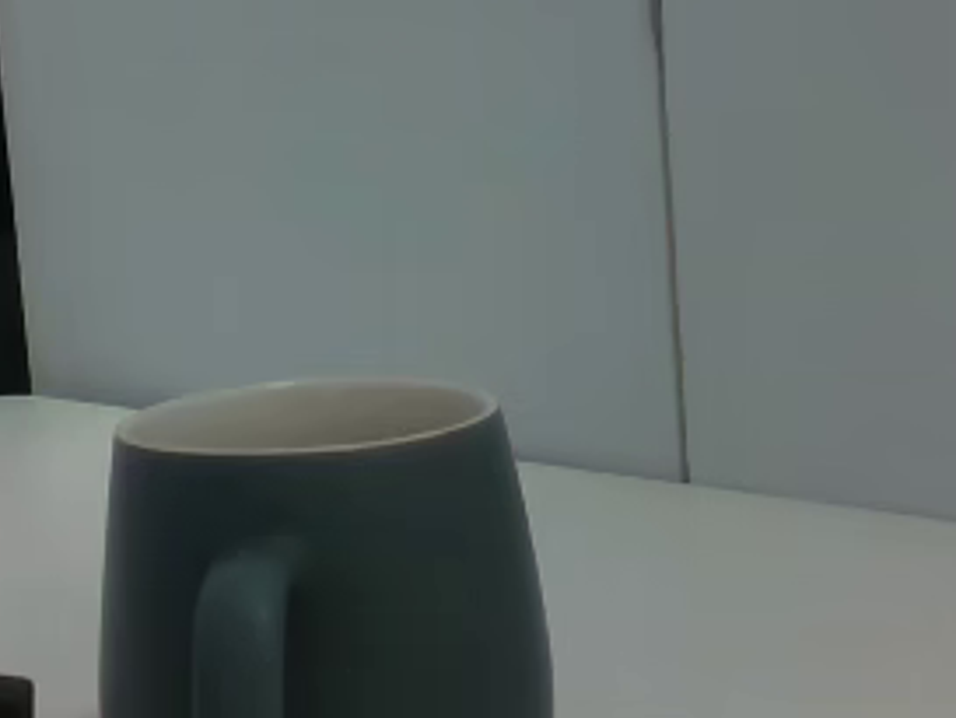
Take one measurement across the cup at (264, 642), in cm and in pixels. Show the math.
Physical size ≈ 8.8 cm
Endpoints: (103, 642), (548, 642)
Size in pixels = 548 - 103 = 445 px
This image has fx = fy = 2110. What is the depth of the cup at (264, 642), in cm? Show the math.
Depth = focal length × physical size / size in pixels = 2110 × 8.8 / 445 = 41.7 cm
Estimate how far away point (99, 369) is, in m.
0.966
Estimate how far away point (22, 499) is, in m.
0.767
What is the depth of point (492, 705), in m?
0.405
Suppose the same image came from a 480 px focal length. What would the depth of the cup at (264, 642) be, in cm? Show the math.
Depth = focal length × physical size / size in pixels = 480 × 8.8 / 445 = 9.5 cm
